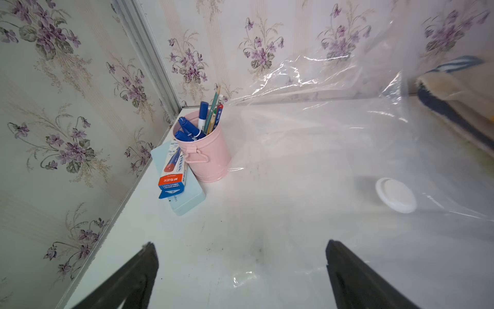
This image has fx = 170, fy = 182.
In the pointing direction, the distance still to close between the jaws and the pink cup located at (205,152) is 21.8 cm.
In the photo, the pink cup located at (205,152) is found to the left of the gripper.
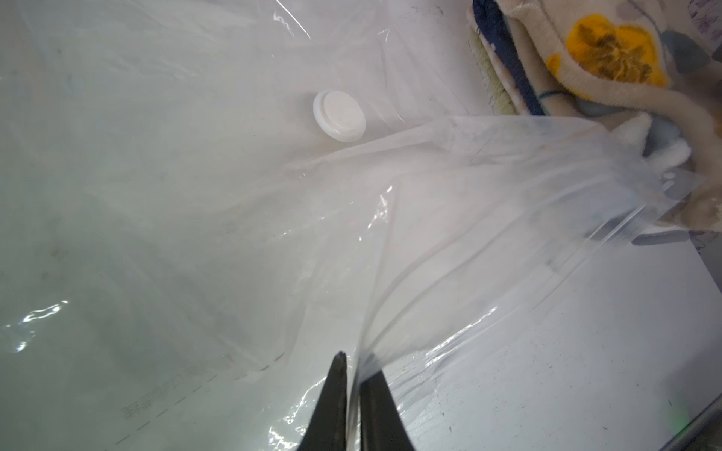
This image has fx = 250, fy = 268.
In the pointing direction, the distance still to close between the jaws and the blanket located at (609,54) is 27.4 cm.
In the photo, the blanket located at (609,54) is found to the right of the gripper.
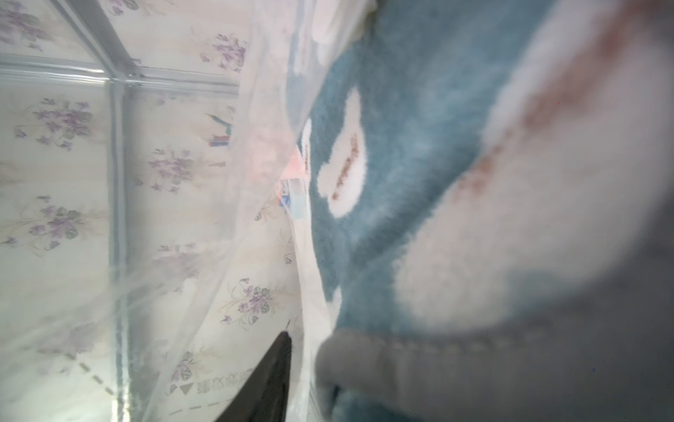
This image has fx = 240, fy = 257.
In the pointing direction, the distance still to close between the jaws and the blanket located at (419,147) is 0.7 cm.
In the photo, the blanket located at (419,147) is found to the right of the gripper.
